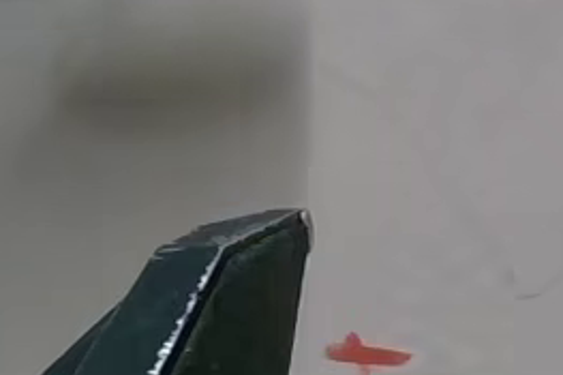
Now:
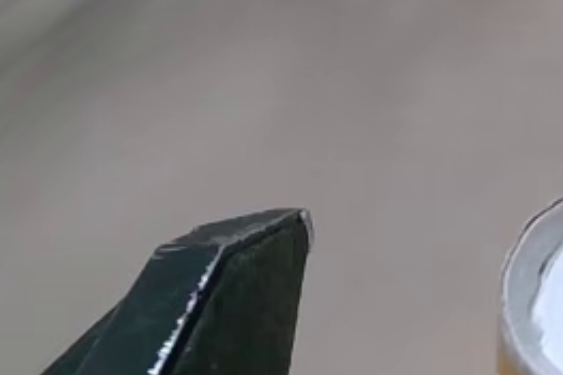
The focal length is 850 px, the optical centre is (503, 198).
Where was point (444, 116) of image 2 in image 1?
out of view
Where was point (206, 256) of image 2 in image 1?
on the gripper
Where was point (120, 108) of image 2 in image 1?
out of view
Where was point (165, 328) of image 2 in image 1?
on the gripper
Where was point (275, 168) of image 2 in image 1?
out of view
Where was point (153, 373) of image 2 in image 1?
on the gripper
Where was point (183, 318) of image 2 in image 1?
on the gripper
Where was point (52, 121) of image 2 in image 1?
out of view
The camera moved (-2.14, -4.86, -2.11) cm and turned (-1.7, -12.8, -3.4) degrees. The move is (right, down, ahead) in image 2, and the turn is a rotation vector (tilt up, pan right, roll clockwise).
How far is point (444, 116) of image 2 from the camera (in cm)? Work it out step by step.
Match in image 1: out of view, so can't triangulate
Depth ≈ 30.0 cm
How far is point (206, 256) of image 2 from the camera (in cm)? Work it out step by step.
Match in image 1: it moves with the camera, so can't triangulate
Depth ≈ 7.5 cm
